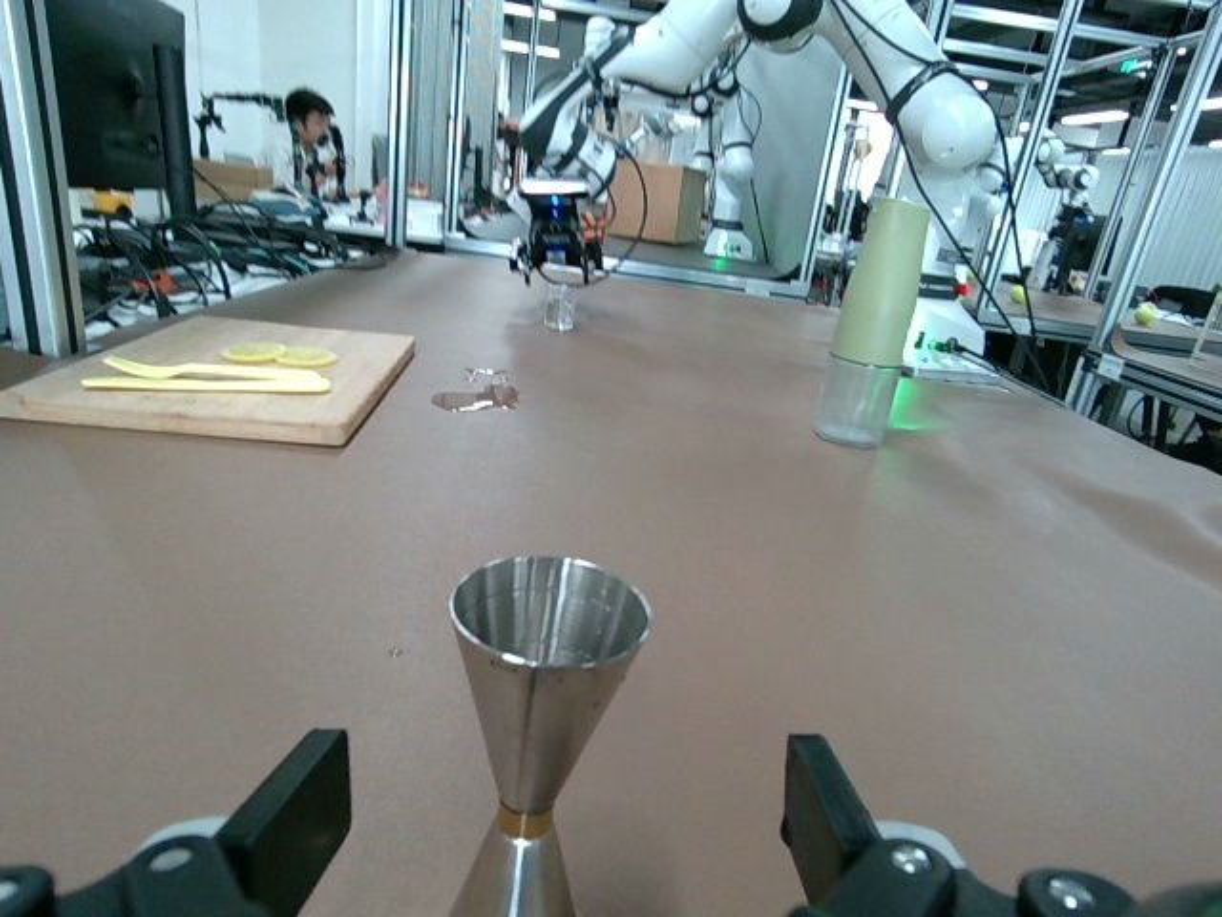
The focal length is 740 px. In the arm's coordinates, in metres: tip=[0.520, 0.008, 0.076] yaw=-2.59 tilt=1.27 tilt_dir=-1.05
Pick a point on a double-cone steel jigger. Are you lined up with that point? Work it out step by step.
Double-cone steel jigger: pixel (547, 717)
Where the gripper would land, going straight down: (571, 746)
Offset right in the image ≈ -0.006 m
Offset up in the image ≈ 0.000 m
Image right, in the arm's axes = (cos(yaw), sin(yaw)) = (cos(-2.59), sin(-2.59)) = (-0.852, -0.524)
Image up, in the arm's axes = (-sin(yaw), cos(yaw)) = (0.524, -0.852)
Move = offset right × image right + offset up × image up = -0.006 × (-0.852, -0.524) + 0.000 × (0.524, -0.852) = (0.005, 0.003) m
New position = tip + move = (0.520, 0.008) + (0.005, 0.003) = (0.525, 0.011) m
Distance to move = √(0.005² + 0.003²) = 0.006 m
Lined up (within 0.02 m)? 0.006 < 0.02, so yes
